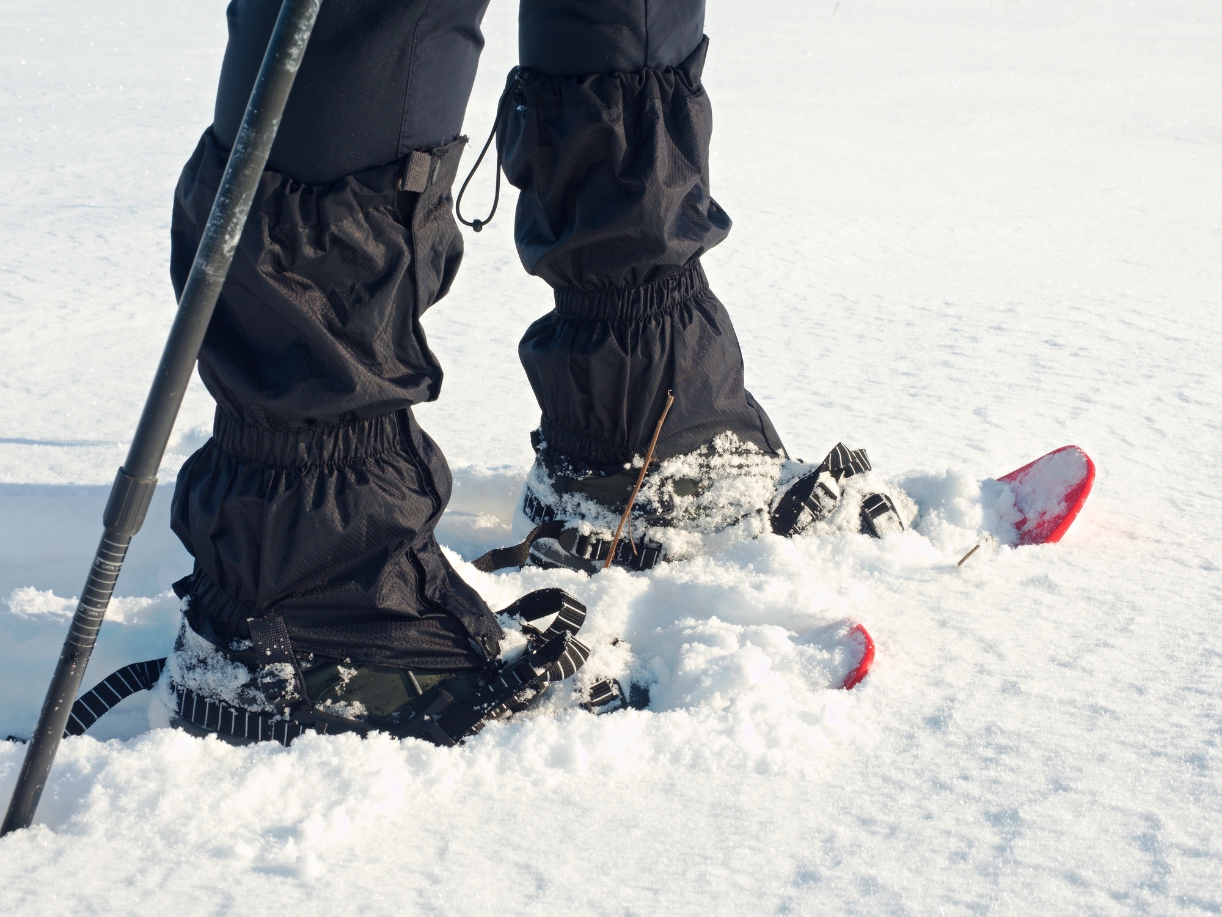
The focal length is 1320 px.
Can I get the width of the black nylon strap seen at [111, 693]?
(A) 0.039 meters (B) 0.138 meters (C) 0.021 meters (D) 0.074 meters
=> (C) 0.021 meters
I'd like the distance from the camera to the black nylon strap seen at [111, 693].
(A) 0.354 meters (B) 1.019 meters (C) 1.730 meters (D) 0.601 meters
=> (B) 1.019 meters
